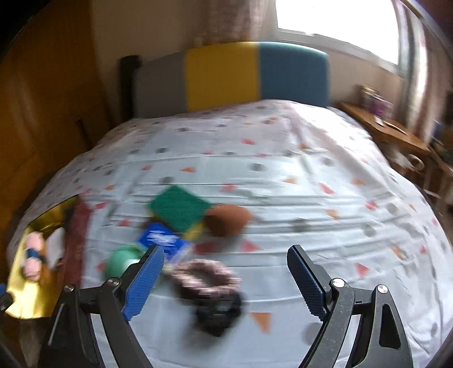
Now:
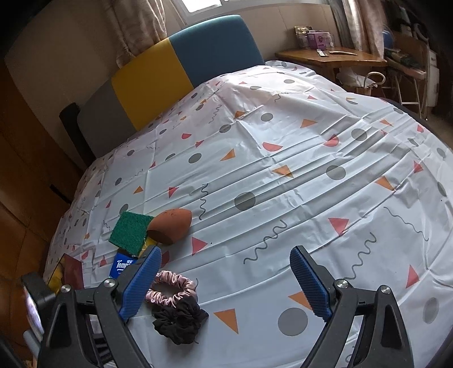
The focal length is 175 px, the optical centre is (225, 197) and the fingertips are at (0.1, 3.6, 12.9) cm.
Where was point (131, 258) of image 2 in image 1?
[172, 234]
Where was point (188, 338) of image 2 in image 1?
[217, 331]
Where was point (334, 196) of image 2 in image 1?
[363, 248]
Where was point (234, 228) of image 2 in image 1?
[286, 244]
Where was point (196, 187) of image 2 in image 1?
[256, 194]
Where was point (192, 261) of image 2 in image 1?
[240, 260]
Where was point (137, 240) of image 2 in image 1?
[185, 219]
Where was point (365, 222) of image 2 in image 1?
[378, 275]
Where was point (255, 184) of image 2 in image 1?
[310, 215]
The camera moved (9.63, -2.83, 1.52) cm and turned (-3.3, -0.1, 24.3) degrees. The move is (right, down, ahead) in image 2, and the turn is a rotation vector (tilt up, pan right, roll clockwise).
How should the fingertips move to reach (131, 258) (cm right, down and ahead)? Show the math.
Same point in image 1: (172, 234)
Lens distortion: too large to triangulate
Depth ≈ 22.5 cm
Right of the camera ≈ -14.2 cm
Down from the camera ≈ 9.2 cm
Offset = (right, down, depth) - fingertips = (-14.2, 9.2, 22.5) - (0.1, 3.6, 12.9) = (-14.3, 5.6, 9.6) cm
If I closed now, would that point be between the fingertips? no
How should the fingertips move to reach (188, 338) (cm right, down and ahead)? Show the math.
Same point in image 1: (217, 331)
Lens distortion: too large to triangulate
Depth ≈ 13.9 cm
Right of the camera ≈ -3.9 cm
Down from the camera ≈ 15.2 cm
Offset = (right, down, depth) - fingertips = (-3.9, 15.2, 13.9) - (0.1, 3.6, 12.9) = (-4.0, 11.6, 1.0) cm
If I closed now, would that point be between the fingertips? no
